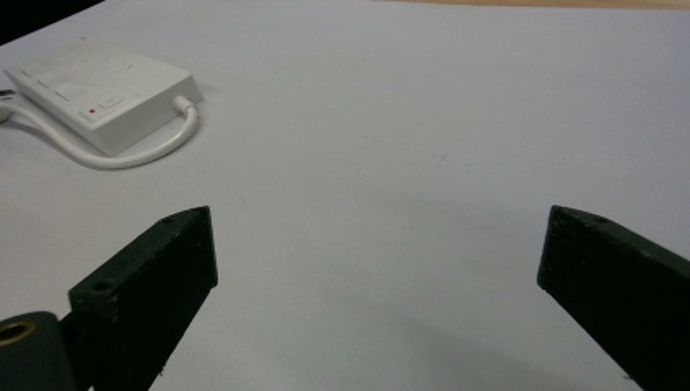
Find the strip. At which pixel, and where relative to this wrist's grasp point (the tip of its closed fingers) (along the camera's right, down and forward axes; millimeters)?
(100, 85), offset (-207, -96, 173)

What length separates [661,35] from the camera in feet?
0.85

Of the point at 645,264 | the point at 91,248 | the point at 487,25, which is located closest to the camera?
the point at 645,264

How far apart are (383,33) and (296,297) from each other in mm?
272

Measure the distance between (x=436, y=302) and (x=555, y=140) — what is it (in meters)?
0.12

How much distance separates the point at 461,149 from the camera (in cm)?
20.7

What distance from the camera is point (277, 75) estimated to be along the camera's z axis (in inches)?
12.03

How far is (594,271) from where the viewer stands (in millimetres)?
79

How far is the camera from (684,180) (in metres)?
0.17

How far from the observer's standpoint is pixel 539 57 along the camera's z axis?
0.26 m

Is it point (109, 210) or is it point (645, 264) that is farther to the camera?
point (109, 210)

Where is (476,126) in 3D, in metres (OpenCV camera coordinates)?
(0.082, -0.043, 0.219)

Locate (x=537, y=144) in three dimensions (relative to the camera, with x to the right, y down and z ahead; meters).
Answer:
(0.110, -0.029, 0.201)

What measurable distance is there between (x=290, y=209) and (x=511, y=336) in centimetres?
12.0

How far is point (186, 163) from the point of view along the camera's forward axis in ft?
0.78

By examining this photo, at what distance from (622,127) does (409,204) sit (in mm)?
132

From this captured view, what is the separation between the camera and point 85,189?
0.23m

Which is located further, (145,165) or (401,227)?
(145,165)
